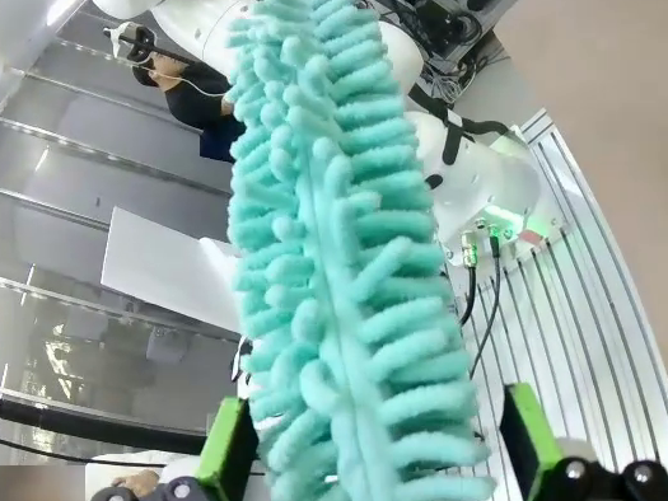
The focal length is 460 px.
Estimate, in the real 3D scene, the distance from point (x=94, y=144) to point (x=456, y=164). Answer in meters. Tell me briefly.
Just about 2.99m.
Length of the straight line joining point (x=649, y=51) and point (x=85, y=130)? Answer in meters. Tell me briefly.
About 3.32m apart.
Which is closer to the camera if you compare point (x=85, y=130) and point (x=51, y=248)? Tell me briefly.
Point (x=51, y=248) is in front.
